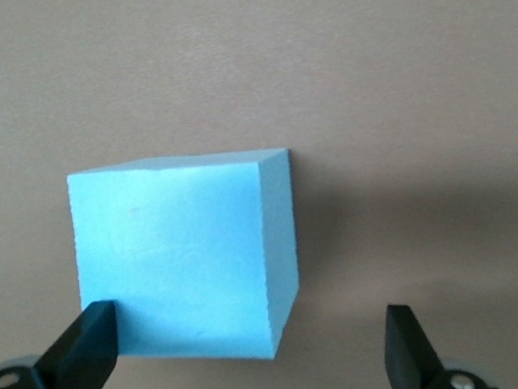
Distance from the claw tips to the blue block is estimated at 4.6 cm.
